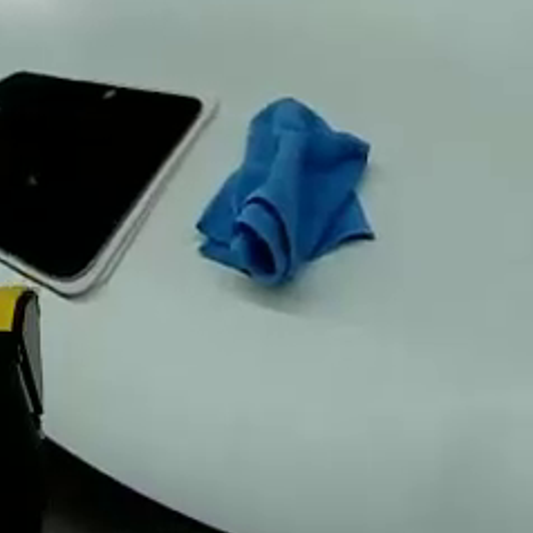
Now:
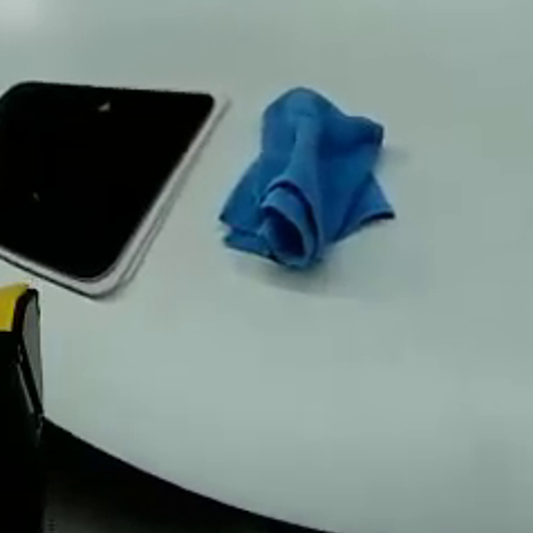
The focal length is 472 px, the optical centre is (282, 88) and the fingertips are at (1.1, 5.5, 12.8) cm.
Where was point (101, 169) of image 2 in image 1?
[88, 166]
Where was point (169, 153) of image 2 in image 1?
[155, 155]
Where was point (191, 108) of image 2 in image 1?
[180, 111]
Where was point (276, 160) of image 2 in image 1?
[256, 172]
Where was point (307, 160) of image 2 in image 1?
[287, 175]
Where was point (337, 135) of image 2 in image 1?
[320, 151]
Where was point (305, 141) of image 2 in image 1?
[287, 155]
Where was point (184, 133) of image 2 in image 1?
[171, 136]
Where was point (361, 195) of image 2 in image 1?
[340, 214]
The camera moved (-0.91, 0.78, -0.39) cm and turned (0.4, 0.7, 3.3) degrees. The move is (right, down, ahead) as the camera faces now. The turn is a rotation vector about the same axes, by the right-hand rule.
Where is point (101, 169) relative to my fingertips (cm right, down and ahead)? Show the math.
Match in image 1: (88, 166)
Lens distortion: too large to triangulate
Depth ≈ 28.0 cm
Right of the camera ≈ -11.4 cm
Down from the camera ≈ 5.1 cm
From the fingertips = (right, down, depth) - fingertips = (-11.4, 5.1, 28.0) - (1.1, 5.5, 12.8) = (-12.5, -0.4, 15.2) cm
Between the fingers? no
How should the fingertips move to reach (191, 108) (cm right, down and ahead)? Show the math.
Match in image 1: (180, 111)
Lens distortion: small
Corrected for the turn = (180, 111) rotated by (-0.4, -0.7, -3.3) degrees = (176, 120)
Disparity in x = 176 - 191 = -15 px
Pixels from centre = 176 - 282 = -106 px
Depth = (focal length * move right - pixels from centre * move ahead) / disparity = (472 * (-0.91) - (-106) * (-0.39)) / (-15) = (-429.52 - 41.34) / (-15) = -470.86 / (-15) = 31.4 cm
Right of the camera = (x - centre x) * depth / focal length = (191 - 282) * 31.4 / 472 = -6.1 cm
Down from the camera = (y - centre y) * depth / focal length = (108 - 88) * 31.4 / 472 = 1.3 cm
From the fingertips = (right, down, depth) - fingertips = (-6.1, 1.3, 31.4) - (1.1, 5.5, 12.8) = (-7.2, -4.2, 18.6) cm
Between the fingers? no
